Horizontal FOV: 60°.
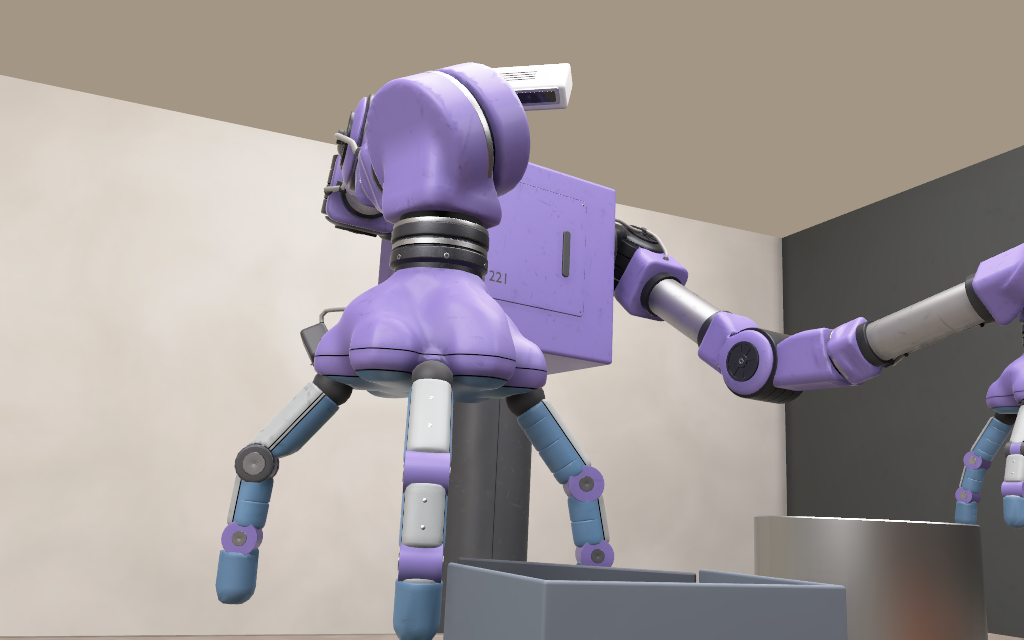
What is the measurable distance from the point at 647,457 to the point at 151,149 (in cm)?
155.4

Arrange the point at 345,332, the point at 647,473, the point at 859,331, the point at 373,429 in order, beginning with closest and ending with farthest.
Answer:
the point at 345,332, the point at 859,331, the point at 373,429, the point at 647,473

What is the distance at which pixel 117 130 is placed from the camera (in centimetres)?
213.4

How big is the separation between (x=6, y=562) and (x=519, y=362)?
180.1 centimetres

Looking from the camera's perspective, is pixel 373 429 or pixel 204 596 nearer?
pixel 204 596

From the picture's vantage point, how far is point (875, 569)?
1.841ft

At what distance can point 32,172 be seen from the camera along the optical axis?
2041 mm

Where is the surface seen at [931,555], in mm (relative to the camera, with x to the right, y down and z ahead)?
(264, 148, 561)

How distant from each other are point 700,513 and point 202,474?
1.40 metres

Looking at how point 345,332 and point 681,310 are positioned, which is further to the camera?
point 681,310

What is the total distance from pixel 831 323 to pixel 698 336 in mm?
1463

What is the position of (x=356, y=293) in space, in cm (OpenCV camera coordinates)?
(-40.1, -6.8, 230.4)

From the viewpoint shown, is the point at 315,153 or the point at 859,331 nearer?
the point at 859,331

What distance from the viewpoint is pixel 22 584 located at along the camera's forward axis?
6.199 ft

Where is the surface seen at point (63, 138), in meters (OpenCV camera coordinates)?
(-1.045, -0.423, 2.081)

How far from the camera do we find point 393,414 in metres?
2.29

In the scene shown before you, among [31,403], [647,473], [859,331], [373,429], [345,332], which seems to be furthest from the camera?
[647,473]

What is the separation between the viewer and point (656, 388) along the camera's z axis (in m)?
2.63

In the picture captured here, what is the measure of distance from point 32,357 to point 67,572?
0.47m

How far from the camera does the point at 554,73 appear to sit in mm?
1445

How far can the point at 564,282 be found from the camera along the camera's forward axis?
4.630ft

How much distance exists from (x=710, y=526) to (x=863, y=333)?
159.3 centimetres

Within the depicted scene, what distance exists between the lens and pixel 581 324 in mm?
1420
